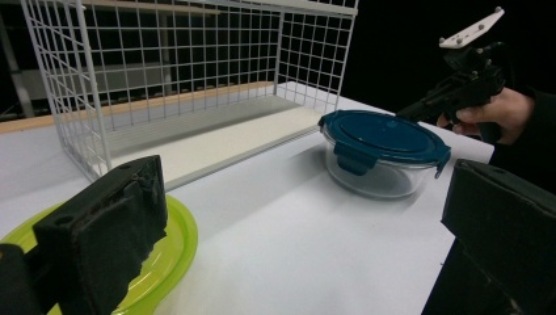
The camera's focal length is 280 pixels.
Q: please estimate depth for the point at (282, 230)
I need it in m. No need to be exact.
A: 0.28 meters.
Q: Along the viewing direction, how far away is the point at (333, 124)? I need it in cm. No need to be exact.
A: 37 centimeters.
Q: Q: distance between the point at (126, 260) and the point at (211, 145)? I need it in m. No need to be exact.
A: 0.32 meters.
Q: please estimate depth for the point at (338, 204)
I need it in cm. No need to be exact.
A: 32 centimeters.
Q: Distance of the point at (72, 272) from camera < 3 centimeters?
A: Nope.
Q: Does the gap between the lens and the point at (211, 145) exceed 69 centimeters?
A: Nope.
